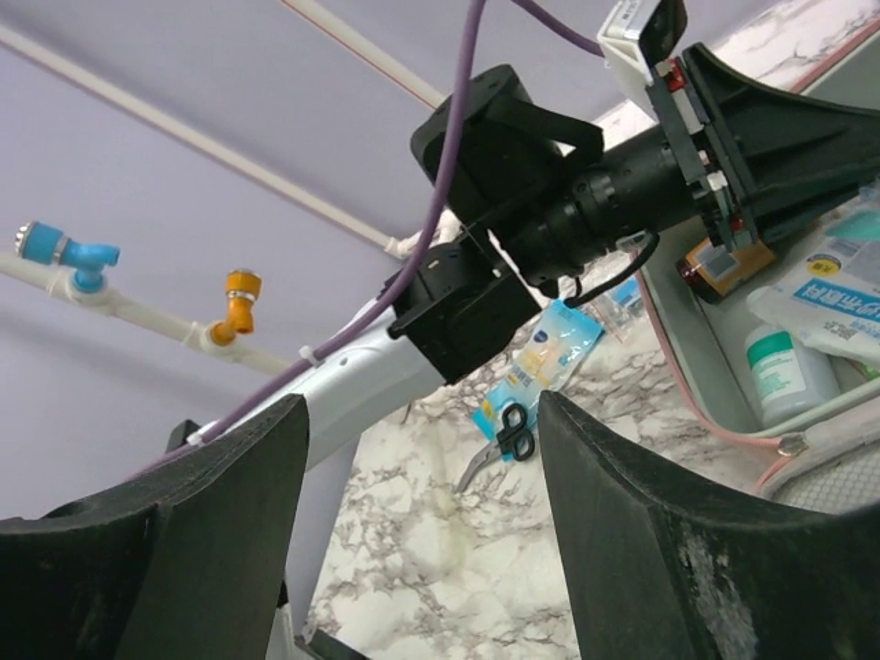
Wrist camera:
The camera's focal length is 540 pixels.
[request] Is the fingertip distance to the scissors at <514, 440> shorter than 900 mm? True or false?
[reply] True
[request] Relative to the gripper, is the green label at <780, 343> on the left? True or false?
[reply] False
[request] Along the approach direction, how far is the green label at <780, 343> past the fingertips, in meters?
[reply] 0.131
